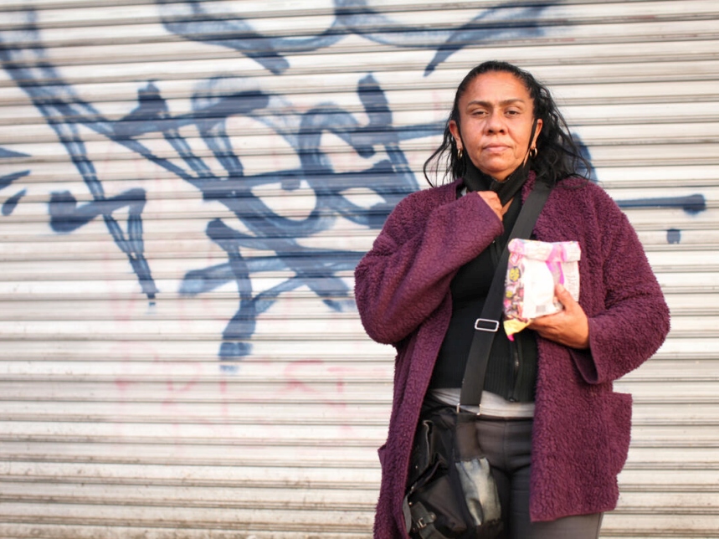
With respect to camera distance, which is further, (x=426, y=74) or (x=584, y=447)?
(x=426, y=74)

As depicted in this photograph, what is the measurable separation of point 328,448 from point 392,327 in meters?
2.26

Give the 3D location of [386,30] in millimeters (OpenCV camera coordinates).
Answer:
(134, -1197, 4234)

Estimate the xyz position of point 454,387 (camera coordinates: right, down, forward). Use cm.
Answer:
(24, 30, 215)

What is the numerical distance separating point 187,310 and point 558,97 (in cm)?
215

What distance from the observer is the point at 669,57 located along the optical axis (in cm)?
406

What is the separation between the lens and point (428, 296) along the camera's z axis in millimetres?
2137

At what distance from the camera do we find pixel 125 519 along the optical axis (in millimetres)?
4437

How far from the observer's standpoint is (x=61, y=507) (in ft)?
14.7

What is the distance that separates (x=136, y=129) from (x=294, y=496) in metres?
2.07

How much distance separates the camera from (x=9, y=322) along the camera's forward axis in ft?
14.8

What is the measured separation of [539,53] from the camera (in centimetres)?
413

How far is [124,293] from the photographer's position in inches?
174

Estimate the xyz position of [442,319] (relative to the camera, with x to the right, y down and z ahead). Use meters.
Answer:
(0.21, 0.13, 2.19)

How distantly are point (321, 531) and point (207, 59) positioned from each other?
2.49m

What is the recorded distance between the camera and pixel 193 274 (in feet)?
14.3

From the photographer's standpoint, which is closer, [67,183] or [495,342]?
[495,342]

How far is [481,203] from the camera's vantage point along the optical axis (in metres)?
2.14

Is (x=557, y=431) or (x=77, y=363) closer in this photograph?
(x=557, y=431)

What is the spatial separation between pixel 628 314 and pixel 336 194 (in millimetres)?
2388

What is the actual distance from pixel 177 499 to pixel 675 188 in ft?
9.68
